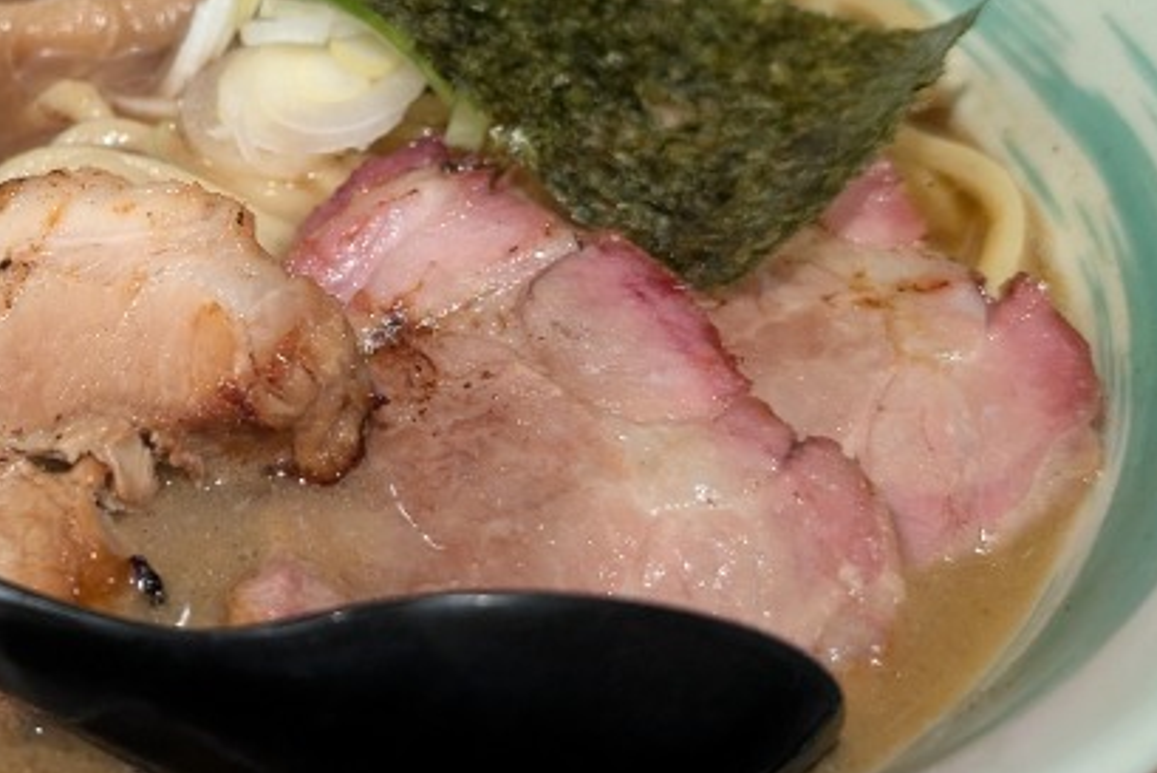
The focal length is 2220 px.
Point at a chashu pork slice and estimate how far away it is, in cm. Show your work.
Pixel: (572, 426)
Edges: (295, 244), (889, 624)
Span in the image = sqrt((889 - 295)^2 + (624 - 244)^2) = 705 px
Actual span ≈ 8.5 cm
Depth = focal length * actual span / span in the image = 2220 * 8.5 / 705 = 26.8 cm
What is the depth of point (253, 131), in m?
0.322
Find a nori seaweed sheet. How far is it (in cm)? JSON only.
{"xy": [584, 29], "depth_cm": 27.6}
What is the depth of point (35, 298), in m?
0.273
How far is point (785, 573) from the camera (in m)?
0.254
